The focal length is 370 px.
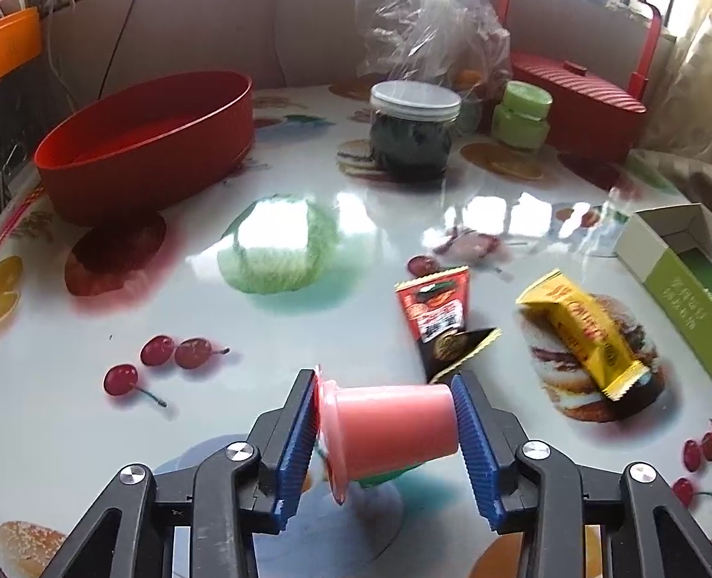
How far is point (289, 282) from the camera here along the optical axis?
0.649 feet

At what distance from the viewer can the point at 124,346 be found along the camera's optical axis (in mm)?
165

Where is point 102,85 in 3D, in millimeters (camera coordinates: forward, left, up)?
(373, 367, 283)

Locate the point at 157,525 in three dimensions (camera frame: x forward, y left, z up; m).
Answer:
(0.062, 0.046, -0.053)

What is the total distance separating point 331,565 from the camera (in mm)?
106

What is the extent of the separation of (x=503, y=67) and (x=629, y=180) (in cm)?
18.8

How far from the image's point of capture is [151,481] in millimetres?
69

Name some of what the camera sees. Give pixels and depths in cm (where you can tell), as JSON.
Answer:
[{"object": "plastic bag", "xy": [428, 3], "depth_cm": 26.2}, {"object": "green jar", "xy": [521, 115], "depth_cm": 29.9}, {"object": "green box", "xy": [681, 298], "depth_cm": 17.1}, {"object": "pink jelly cup", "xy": [389, 434], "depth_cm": 10.0}, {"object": "red oval tub", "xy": [145, 142]}, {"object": "yellow packet", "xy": [585, 338], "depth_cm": 15.8}]

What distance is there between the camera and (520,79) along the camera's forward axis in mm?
334

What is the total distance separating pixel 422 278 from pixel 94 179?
228 mm

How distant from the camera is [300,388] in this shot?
0.108 metres

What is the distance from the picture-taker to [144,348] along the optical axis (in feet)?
0.543

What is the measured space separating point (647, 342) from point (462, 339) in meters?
0.134

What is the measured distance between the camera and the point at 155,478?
7.3 cm

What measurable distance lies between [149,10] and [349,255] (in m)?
0.463

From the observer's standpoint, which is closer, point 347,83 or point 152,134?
point 152,134

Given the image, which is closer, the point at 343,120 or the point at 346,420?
the point at 346,420

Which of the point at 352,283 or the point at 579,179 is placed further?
the point at 579,179
